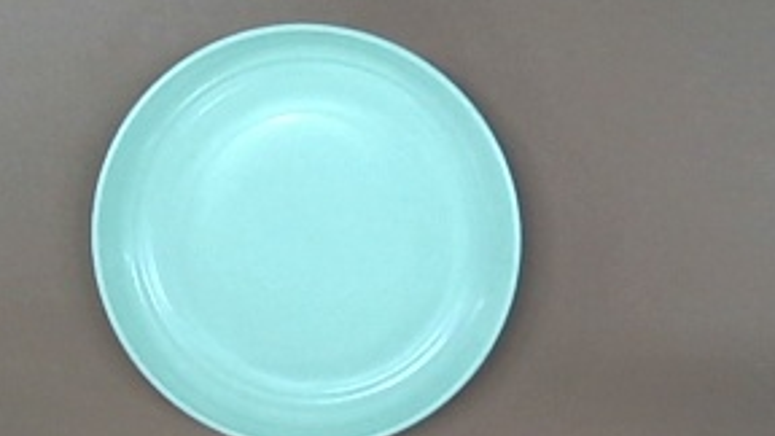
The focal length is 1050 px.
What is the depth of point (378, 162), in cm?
49.3
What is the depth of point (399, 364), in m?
0.505
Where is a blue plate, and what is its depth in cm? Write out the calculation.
Pixel: (308, 222)
Edges: (101, 186), (513, 289)
Apparent span = sqrt((513 - 101)^2 + (289 - 186)^2) = 425 px
Physical span ≈ 19.7 cm
Depth = focal length * physical span / apparent span = 1050 * 19.7 / 425 = 48.7 cm
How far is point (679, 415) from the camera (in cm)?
50.9
